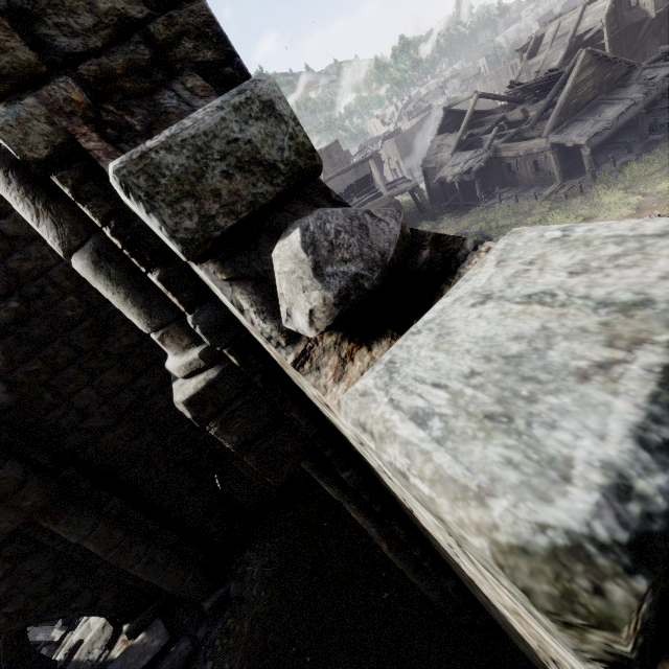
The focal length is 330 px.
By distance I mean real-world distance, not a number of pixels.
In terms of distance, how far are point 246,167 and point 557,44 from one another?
45826 mm

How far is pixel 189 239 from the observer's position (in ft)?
4.81

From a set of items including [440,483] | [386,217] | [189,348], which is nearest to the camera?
[440,483]

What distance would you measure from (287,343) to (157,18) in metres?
1.96

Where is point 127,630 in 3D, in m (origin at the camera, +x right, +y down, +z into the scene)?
(-4.57, 6.52, 7.36)

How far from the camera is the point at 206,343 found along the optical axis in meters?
2.53

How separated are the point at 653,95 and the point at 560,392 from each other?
3156cm

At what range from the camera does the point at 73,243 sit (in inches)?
84.8

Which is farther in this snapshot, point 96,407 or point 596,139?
point 596,139

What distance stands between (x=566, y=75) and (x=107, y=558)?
32752 millimetres

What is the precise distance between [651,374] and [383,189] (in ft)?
100

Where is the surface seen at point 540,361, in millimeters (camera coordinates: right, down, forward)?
(410, 53, 664)

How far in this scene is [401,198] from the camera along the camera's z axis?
43.6 m

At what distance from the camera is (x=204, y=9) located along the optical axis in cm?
191

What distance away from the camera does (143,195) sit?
4.45ft

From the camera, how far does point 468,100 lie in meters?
64.9

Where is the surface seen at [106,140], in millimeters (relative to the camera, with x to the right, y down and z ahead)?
(-1174, -996, 1719)

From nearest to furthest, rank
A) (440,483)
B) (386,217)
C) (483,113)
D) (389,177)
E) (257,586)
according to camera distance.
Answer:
(440,483), (386,217), (257,586), (483,113), (389,177)

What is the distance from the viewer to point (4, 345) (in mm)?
5719

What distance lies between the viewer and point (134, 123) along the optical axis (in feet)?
5.89

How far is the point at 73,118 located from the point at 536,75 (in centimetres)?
4419

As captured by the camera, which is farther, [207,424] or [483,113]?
[483,113]

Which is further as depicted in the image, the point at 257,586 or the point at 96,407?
the point at 257,586
